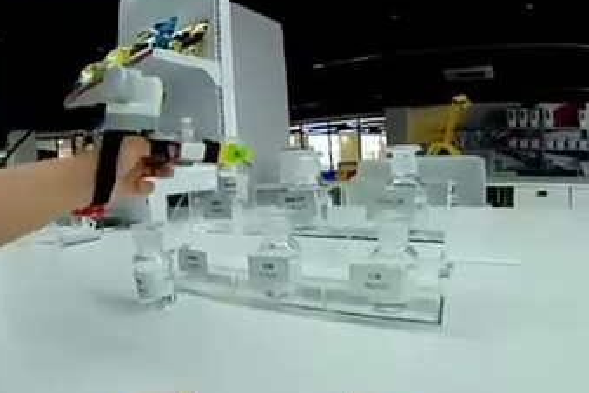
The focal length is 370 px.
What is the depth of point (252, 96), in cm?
328.1
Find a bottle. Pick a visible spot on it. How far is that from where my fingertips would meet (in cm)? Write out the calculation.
Where the fingertips would meet: pixel (302, 375), depth ≈ 12.8 cm
Bottle: pixel (275, 263), depth ≈ 37.1 cm
Forward = object depth − fingertip depth = 37.1 − 12.8 = 24.3 cm
Right of the fingertips ≈ -0.8 cm
Down from the fingertips ≈ -1.7 cm
Distance = √(forward² + right² + down²) = √(24.3² + (-0.8)² + (-1.7)²) = 24.4 cm
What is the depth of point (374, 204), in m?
0.355
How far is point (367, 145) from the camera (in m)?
5.332
